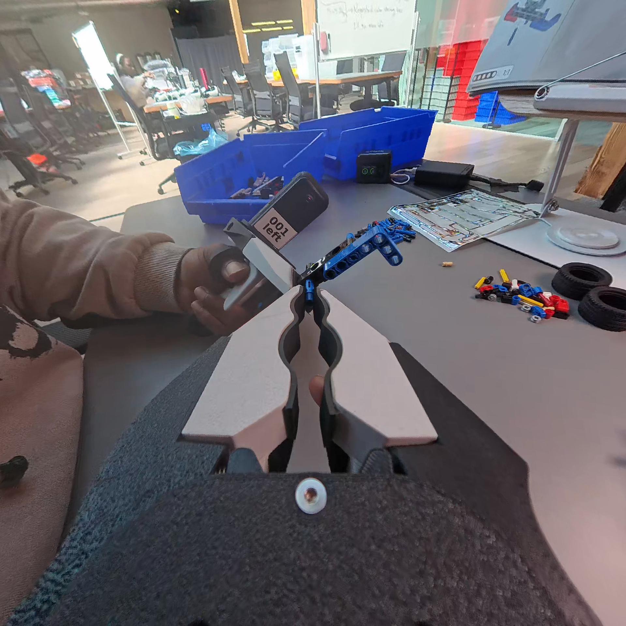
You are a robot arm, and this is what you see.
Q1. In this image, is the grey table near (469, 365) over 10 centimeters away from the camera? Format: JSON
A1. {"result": true}

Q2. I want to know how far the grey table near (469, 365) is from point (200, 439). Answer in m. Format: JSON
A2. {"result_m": 0.245}

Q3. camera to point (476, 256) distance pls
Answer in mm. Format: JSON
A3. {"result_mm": 361}

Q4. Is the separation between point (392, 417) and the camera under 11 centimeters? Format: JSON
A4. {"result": true}

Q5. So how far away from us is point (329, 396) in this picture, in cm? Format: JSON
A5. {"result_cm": 7.4}

